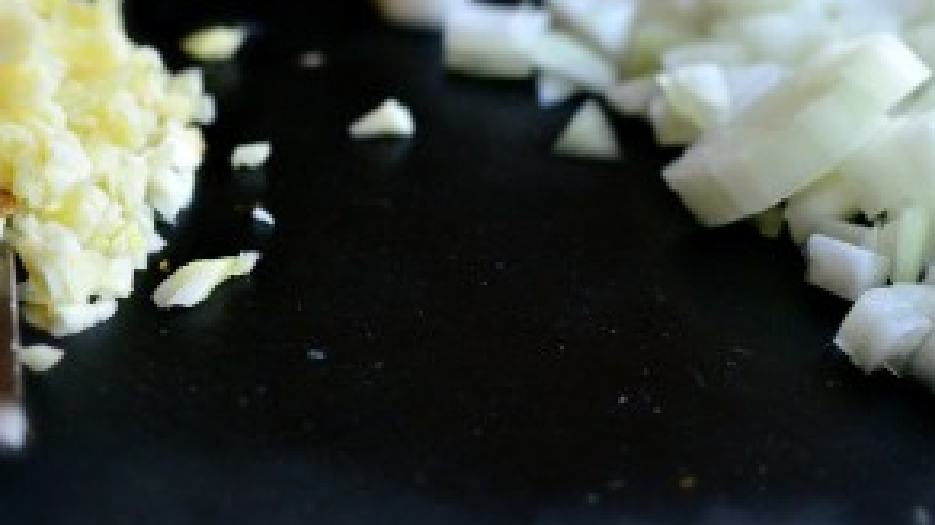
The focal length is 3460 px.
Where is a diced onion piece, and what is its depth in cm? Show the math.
Position in the image: (795, 129)
Endpoints: (686, 203), (910, 52)
Span in the image = √((910 - 686)² + (203 - 52)²) = 270 px
Physical span ≈ 3.3 cm
Distance from the camera = focal length × physical span / span in the image = 3460 × 3.3 / 270 = 42.3 cm
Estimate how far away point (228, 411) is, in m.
0.39
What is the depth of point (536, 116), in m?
0.44
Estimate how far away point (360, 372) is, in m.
0.40
